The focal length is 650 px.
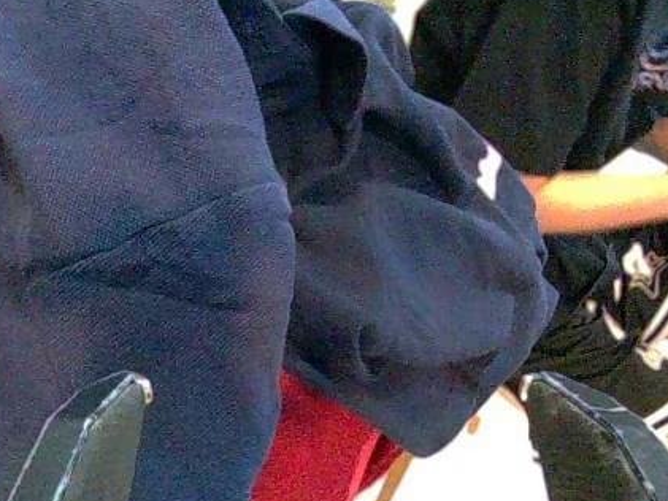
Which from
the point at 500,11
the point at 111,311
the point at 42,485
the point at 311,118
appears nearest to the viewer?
the point at 42,485

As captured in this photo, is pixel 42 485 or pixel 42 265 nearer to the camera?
pixel 42 485

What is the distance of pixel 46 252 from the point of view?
192mm

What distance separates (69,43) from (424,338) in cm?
18.1

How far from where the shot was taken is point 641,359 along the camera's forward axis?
81.1 centimetres

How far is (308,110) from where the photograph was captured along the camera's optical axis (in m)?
0.274

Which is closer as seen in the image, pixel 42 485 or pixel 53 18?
pixel 42 485

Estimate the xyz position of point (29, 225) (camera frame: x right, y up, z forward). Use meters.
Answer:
(-0.094, 0.008, 0.193)

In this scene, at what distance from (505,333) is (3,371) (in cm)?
22.7

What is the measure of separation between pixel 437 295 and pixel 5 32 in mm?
201

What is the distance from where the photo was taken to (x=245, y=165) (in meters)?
0.210

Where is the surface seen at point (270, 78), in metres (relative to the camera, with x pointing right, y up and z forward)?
(-0.026, 0.069, 0.261)

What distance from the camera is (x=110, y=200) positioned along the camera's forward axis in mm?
194

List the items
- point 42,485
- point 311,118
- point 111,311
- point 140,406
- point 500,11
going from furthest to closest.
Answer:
point 500,11 → point 311,118 → point 111,311 → point 140,406 → point 42,485

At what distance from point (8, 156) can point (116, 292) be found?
2.48 inches

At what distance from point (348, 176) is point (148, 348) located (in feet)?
0.431

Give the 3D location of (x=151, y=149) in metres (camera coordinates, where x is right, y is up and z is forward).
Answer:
(-0.058, 0.032, 0.202)

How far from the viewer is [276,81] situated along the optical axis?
26.6 cm

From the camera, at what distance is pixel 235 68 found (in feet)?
0.730

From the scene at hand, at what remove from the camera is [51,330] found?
0.617 feet

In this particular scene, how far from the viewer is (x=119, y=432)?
3.74 inches

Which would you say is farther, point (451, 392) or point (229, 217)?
point (451, 392)

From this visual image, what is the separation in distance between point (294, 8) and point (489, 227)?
0.148 meters
